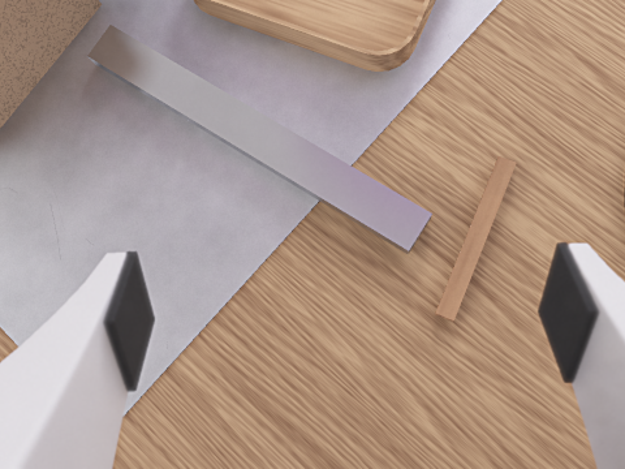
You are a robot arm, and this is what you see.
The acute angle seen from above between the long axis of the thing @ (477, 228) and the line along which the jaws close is 65°.
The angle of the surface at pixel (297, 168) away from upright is 90°.
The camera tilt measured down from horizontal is 76°.
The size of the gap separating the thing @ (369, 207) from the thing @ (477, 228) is 2.1 centimetres.
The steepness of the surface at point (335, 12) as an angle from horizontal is 0°.
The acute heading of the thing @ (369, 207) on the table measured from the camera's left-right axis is 33°.
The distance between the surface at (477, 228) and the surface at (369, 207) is 6.0 centimetres.
